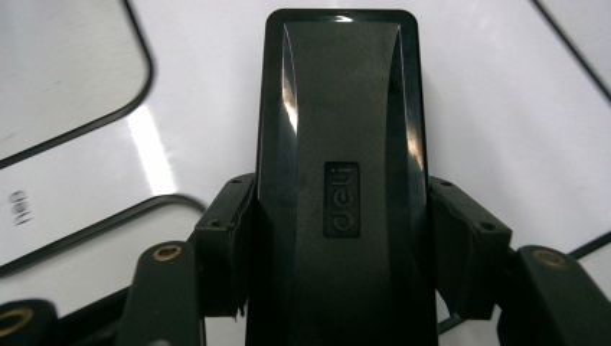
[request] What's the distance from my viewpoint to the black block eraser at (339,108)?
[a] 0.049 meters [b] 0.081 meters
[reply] b
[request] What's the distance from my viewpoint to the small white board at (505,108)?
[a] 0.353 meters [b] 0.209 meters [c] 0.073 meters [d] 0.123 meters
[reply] d
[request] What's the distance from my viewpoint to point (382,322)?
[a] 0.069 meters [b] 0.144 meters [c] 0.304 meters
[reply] a
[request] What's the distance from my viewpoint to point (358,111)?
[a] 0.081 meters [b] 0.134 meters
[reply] a
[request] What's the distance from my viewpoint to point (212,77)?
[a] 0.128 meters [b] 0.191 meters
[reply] a
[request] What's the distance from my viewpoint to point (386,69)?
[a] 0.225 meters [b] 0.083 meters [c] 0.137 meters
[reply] b
